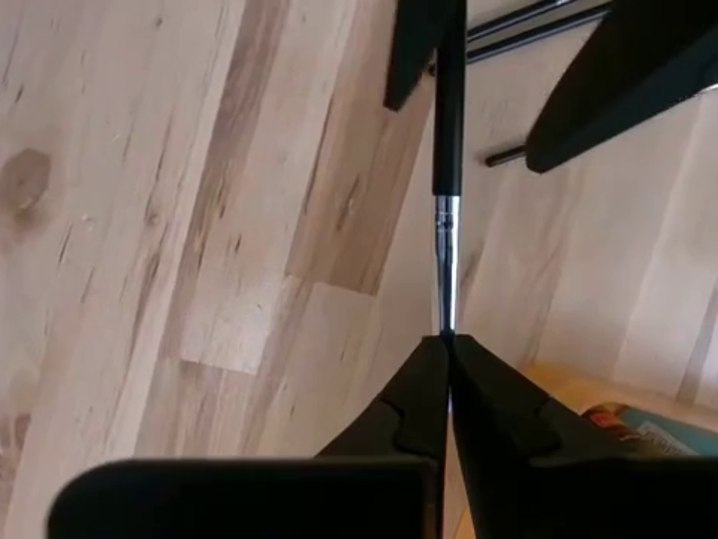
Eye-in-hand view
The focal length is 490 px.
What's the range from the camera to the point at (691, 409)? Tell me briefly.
Depth: 24.8 cm.
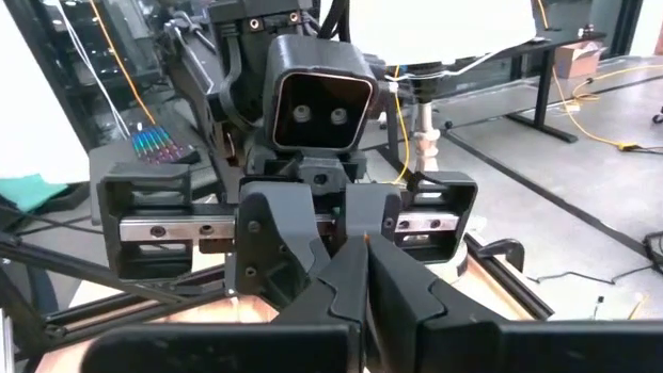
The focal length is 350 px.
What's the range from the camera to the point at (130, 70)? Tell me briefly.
Depth: 307.5 cm.
